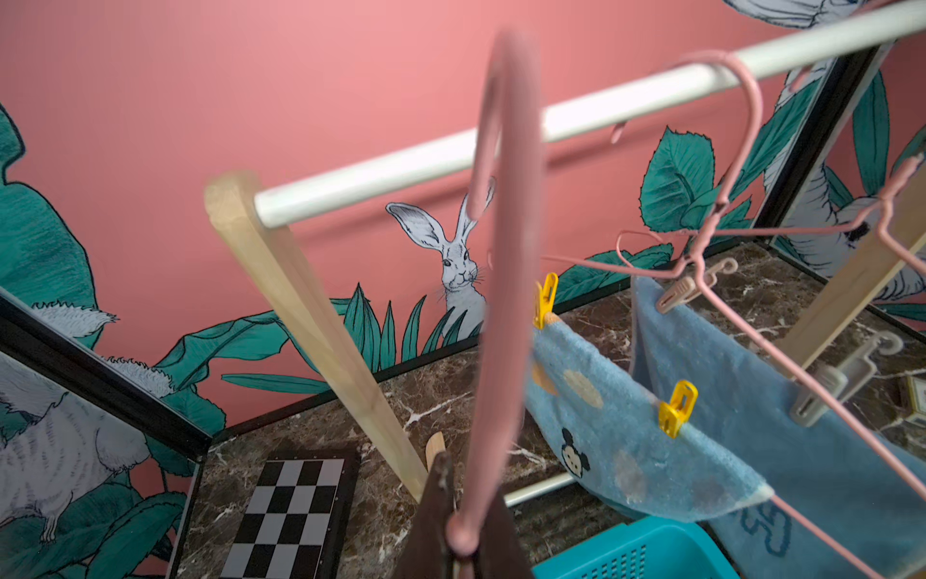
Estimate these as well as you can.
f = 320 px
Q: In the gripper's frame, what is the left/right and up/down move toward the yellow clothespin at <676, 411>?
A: 15.4 cm to the right, then 8.9 cm down
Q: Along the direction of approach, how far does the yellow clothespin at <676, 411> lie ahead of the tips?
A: 9.9 cm
